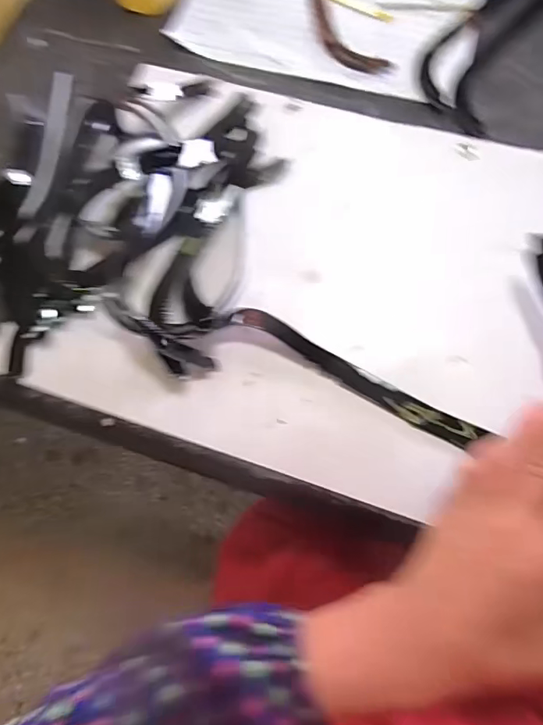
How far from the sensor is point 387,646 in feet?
0.793

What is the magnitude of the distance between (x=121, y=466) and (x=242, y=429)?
82.6 centimetres

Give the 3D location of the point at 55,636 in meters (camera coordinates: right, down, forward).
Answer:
(-0.470, 0.593, 1.079)

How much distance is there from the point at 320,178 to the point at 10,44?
14.06 inches

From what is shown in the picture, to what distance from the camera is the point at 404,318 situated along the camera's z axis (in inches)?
14.14

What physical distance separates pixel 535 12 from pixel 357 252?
1.099 feet

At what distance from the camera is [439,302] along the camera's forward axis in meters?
0.360

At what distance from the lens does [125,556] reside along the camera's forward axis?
1.099 m

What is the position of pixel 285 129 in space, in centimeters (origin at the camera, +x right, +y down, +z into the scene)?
(1.3, -20.6, 40.2)

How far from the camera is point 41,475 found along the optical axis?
1117 mm

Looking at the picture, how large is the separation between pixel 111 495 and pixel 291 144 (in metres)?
0.936

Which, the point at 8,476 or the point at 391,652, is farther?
the point at 8,476

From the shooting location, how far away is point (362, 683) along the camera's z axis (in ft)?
0.779

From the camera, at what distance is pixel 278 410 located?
35.8cm

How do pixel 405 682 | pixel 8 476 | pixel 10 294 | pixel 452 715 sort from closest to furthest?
pixel 405 682, pixel 452 715, pixel 10 294, pixel 8 476

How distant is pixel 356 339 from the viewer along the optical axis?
359 millimetres

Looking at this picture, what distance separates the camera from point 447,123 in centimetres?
40.7

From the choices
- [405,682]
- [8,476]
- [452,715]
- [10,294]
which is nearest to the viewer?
[405,682]

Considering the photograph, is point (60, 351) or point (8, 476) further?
point (8, 476)

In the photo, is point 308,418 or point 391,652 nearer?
point 391,652

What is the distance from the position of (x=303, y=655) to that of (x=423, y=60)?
0.485 m

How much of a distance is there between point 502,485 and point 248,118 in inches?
13.72

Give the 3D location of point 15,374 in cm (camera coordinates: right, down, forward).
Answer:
(-19.7, 0.8, 36.7)
